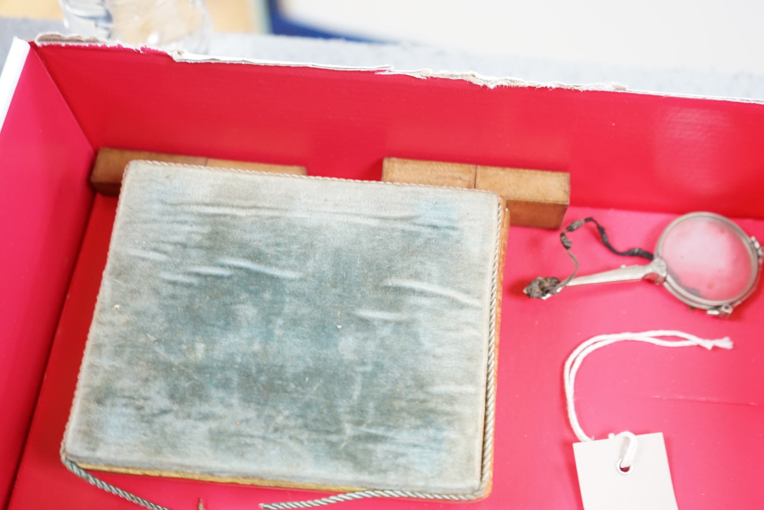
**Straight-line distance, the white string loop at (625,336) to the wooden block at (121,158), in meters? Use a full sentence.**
As the crow flies, the white string loop at (625,336) to the wooden block at (121,158) is 0.221 m.

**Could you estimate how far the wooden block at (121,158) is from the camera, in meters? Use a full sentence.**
The range from the camera to the wooden block at (121,158) is 0.395 m.

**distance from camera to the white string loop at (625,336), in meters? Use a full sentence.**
Looking through the camera, the white string loop at (625,336) is about 0.384 m away.

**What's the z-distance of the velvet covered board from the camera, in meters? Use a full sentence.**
From the viewpoint of this photo, the velvet covered board is 0.336 m away.

